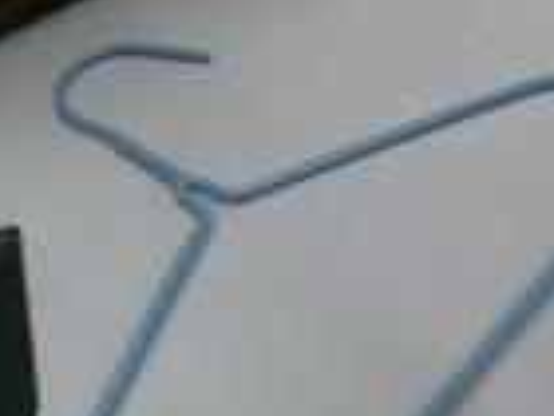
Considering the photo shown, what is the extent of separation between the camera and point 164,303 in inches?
10.30

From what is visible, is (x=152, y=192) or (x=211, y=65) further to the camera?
(x=211, y=65)

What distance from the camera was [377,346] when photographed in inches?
9.68

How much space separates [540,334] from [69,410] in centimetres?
13.5

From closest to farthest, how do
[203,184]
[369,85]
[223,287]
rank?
1. [223,287]
2. [203,184]
3. [369,85]

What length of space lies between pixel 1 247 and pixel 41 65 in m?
0.271

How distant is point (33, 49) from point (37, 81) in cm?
2.1

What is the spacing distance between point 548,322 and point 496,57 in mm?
121

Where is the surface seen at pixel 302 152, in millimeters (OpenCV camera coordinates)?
(9, -19, 301)

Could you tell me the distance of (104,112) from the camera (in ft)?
1.067

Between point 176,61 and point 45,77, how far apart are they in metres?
0.051

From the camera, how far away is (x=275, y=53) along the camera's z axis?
33.9 cm

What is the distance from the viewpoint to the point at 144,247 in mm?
279

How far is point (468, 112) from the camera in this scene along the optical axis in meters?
0.305

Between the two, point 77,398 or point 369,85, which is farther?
point 369,85

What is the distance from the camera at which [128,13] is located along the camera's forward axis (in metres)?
0.365

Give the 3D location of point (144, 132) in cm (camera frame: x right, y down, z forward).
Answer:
(-4.8, -2.7, 31.5)

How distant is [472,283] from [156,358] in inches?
3.79

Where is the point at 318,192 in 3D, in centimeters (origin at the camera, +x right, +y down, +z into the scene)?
(1.4, -0.5, 28.8)

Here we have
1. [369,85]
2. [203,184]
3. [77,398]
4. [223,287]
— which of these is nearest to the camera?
[77,398]

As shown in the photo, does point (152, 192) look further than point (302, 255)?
Yes

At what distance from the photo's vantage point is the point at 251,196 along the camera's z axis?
28.8cm

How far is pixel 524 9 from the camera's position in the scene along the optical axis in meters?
0.343
